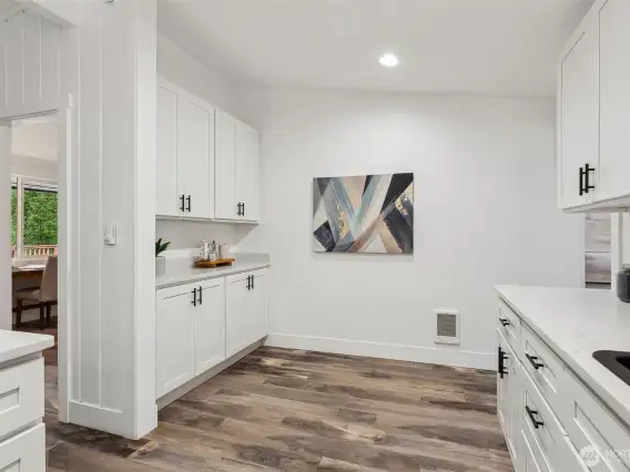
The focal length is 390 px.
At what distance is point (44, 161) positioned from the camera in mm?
5695

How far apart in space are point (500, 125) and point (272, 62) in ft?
6.85

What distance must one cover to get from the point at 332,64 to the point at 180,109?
1.28 m

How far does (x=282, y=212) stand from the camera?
4101mm

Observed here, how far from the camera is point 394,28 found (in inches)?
100.0

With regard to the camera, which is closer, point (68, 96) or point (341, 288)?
point (68, 96)

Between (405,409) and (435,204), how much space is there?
1.82 metres

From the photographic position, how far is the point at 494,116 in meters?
3.44

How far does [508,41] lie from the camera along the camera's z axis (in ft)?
8.26

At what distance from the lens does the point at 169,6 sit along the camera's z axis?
2.63 metres

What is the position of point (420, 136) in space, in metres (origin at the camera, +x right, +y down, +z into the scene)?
(0.99, -0.93, 3.64)

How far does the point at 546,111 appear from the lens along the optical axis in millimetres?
3309

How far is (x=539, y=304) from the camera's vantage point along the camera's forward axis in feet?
5.86

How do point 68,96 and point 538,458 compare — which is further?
point 68,96

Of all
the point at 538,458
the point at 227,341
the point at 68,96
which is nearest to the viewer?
the point at 538,458

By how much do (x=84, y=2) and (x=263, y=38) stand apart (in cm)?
115

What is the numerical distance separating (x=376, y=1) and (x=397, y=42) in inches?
18.7

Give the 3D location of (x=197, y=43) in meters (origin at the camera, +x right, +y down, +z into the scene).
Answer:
(-0.95, -1.56, 3.20)

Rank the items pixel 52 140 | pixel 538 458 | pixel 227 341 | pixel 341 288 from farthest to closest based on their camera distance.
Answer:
1. pixel 52 140
2. pixel 341 288
3. pixel 227 341
4. pixel 538 458

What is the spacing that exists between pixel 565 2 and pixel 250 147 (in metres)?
2.79

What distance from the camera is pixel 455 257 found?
3552 mm

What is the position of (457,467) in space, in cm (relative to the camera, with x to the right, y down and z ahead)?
(74, 120, 200)

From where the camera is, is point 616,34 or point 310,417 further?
point 310,417
